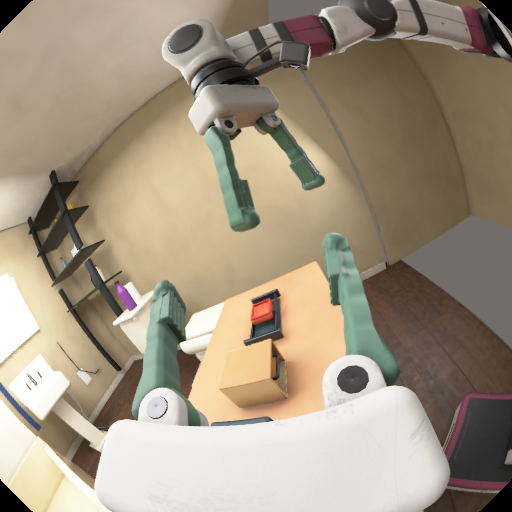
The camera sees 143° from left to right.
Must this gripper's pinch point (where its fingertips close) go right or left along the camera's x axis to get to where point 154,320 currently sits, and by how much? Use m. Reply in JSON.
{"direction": "left", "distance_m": 0.053}

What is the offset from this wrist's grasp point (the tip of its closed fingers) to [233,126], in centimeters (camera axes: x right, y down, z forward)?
(-1.5, -12.5, 1.8)

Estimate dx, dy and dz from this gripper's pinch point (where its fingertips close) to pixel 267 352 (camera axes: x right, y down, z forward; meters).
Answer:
(0.030, 0.196, 0.274)

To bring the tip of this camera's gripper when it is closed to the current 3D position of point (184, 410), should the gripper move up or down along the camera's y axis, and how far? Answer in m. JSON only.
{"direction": "down", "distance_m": 0.040}

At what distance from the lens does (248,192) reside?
15.9 centimetres

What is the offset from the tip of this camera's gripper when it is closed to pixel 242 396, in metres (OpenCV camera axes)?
(-0.024, 0.286, 0.229)

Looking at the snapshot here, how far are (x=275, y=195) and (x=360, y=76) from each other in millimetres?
1498

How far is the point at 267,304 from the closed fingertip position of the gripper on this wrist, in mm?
589

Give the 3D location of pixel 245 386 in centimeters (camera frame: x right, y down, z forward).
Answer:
(-2.1, 26.0, 35.1)

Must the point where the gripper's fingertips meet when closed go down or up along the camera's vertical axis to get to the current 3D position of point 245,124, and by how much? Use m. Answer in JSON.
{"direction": "up", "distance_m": 0.154}

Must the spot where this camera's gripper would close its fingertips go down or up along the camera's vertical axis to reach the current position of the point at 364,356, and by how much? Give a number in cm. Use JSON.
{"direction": "down", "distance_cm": 1.8}

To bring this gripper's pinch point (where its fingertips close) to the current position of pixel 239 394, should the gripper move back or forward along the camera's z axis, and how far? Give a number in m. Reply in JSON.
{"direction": "forward", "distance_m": 0.227}

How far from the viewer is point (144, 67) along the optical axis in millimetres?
951

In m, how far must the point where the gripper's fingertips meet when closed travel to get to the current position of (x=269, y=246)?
1.684

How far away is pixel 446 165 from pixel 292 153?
2.478 m

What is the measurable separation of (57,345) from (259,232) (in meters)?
2.788

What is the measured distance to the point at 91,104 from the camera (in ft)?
3.124

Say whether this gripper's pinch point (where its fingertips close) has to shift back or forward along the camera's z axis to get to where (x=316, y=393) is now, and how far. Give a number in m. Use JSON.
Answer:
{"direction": "forward", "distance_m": 0.206}

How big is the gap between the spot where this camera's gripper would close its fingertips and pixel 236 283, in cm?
184.3

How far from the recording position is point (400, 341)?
101.8 cm
